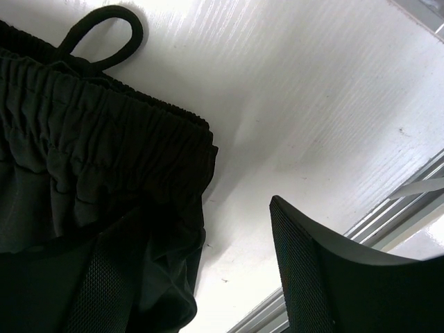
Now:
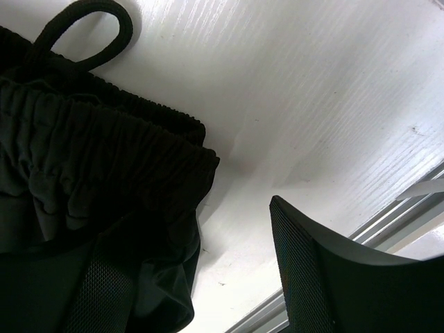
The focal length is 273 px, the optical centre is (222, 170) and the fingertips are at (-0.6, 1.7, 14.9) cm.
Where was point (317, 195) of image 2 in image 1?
[314, 193]
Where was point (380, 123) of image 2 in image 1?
[370, 125]
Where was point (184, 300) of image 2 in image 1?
[186, 295]
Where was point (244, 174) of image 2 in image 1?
[247, 172]
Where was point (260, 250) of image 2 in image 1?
[262, 246]
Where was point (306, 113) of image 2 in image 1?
[302, 115]
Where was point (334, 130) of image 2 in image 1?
[328, 130]
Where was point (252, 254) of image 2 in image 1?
[254, 250]
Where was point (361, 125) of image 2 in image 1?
[352, 126]
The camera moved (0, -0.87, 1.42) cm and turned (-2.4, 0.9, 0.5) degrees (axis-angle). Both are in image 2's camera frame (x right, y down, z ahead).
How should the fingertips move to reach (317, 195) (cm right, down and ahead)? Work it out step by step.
In image 1: (314, 193)
Lens distortion: small, but there's too little parallax to triangulate reliably
Depth by eye ≈ 16.6 cm
Right of the camera = (x - centre x) × depth / focal length = (317 - 222) × 16.6 / 273 = 5.8 cm
Down from the camera = (y - centre y) × depth / focal length = (195 - 170) × 16.6 / 273 = 1.5 cm
From the fingertips = (right, down, depth) - fingertips = (5.8, 1.5, 16.6) - (-0.6, 1.7, 14.9) = (6.4, -0.2, 1.7) cm
If I closed now, would that point be between the fingertips? no
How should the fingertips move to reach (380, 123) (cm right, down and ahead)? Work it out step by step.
In image 1: (370, 125)
Lens distortion: small
Without the rotation = (370, 125) rotated by (2.4, -0.9, -0.5) degrees = (365, 112)
Shift in x = 365 - 380 = -15 px
Pixels from centre = 365 - 222 = 143 px
Depth = (focal length × move right - pixels from centre × move ahead) / shift = (273 × 0 - 143 × 1.42) / (-15) = (0 - 203.06) / (-15) = -203.06 / (-15) = 13.5 cm
Right of the camera = (x - centre x) × depth / focal length = (380 - 222) × 13.5 / 273 = 7.8 cm
Down from the camera = (y - centre y) × depth / focal length = (123 - 170) × 13.5 / 273 = -2.3 cm
From the fingertips = (right, down, depth) - fingertips = (7.8, -2.3, 13.5) - (-0.6, 1.7, 14.9) = (8.4, -4.0, -1.4) cm
If I closed now, would that point be between the fingertips? no
